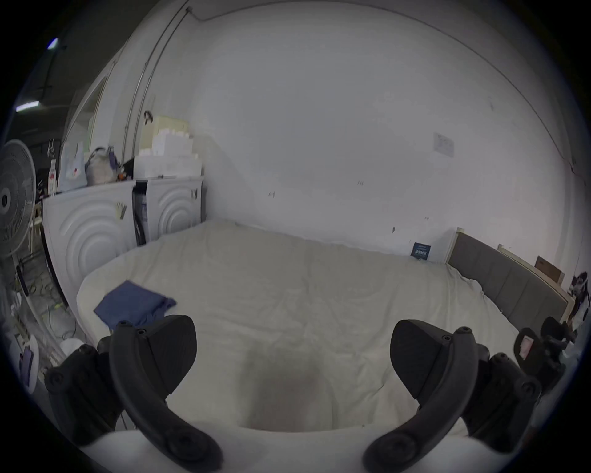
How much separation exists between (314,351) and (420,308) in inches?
19.77

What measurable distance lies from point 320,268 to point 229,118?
1.405 metres

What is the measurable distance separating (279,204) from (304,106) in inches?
31.33

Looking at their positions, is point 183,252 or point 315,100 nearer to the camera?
point 183,252

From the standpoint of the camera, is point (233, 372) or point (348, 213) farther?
point (348, 213)

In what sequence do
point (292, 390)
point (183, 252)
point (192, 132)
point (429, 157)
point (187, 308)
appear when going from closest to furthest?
point (292, 390) < point (187, 308) < point (183, 252) < point (429, 157) < point (192, 132)

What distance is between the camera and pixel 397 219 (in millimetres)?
1195

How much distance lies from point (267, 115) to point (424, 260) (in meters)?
1.700

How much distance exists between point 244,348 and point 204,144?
5.295 ft

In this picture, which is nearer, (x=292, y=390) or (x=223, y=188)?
(x=292, y=390)

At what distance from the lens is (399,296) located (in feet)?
2.115

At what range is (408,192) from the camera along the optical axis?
1124mm

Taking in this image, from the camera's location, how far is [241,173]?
1318mm

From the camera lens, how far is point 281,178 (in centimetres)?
127.4

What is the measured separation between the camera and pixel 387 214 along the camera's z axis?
1.200m

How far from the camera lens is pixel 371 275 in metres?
0.800

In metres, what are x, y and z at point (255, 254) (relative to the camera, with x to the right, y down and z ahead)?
(-0.200, 0.084, 0.844)

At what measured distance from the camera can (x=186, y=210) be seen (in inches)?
45.62

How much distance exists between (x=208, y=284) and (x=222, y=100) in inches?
61.27

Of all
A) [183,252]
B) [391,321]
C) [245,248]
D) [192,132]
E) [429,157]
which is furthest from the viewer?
[192,132]

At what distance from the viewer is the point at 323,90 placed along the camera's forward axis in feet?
3.338

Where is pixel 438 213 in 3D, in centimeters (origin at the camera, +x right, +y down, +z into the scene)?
(116.7, -19.1, 110.7)

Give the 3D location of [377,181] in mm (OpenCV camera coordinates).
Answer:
(601, -411, 1151)
